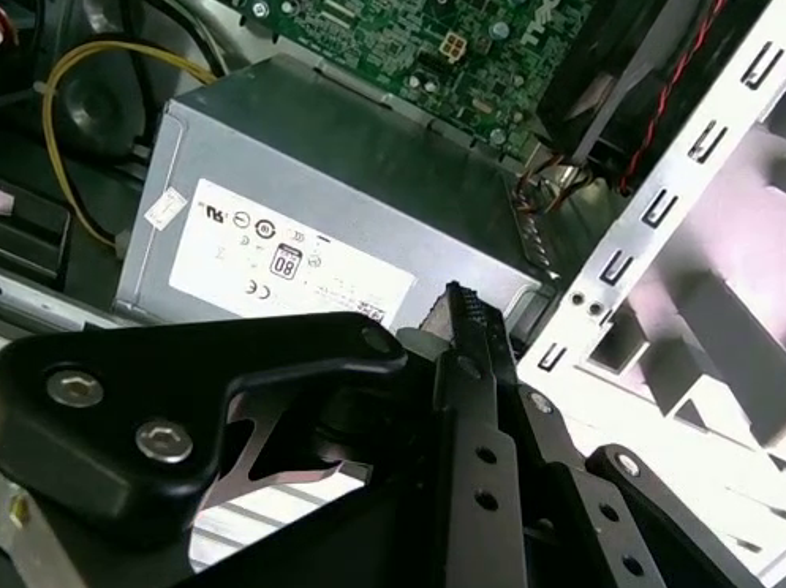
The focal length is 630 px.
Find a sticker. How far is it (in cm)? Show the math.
Pixel: (247, 260)
Edges: (184, 231), (389, 324)
Span in pixels = √((389 - 184)² + (324 - 231)²) = 225 px
Actual span ≈ 7.7 cm
Distance = focal length · actual span / span in pixels = 630 · 7.7 / 225 = 21.6 cm
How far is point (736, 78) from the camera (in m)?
0.166
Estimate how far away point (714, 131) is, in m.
0.173
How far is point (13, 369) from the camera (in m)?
0.075
